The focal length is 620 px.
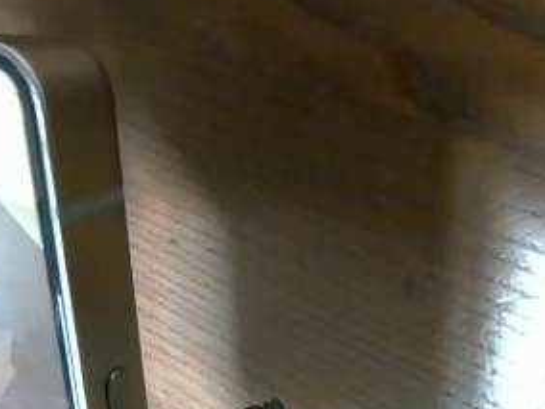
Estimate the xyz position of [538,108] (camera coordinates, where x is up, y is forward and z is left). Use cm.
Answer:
(1.8, 10.7, -4.8)

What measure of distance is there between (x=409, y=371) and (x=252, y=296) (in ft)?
0.15

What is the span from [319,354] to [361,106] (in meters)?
0.06

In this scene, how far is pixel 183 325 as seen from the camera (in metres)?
0.18

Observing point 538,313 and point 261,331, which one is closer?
point 538,313

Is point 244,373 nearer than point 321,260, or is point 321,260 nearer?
point 321,260

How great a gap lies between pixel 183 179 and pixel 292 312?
0.04 metres

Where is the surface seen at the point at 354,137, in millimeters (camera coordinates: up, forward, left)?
(14, 132, -18)

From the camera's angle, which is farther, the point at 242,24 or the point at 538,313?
the point at 242,24

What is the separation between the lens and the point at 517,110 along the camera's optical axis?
11.0 cm

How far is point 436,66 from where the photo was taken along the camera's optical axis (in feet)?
0.38

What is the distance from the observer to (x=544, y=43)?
104 mm

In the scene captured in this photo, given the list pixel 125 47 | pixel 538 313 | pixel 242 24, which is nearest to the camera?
pixel 538 313

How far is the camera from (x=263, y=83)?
142 millimetres

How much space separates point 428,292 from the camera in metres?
0.13

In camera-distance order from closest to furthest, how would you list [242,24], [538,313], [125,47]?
[538,313]
[242,24]
[125,47]

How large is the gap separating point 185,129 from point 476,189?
0.244ft

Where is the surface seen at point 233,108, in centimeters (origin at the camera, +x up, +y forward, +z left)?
(2.2, 14.8, 0.8)

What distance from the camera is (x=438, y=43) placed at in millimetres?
115

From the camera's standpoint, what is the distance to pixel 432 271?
5.09 inches

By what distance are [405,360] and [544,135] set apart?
0.06 metres

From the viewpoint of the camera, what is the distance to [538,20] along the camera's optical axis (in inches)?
4.07

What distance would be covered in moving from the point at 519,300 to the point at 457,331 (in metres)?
0.02
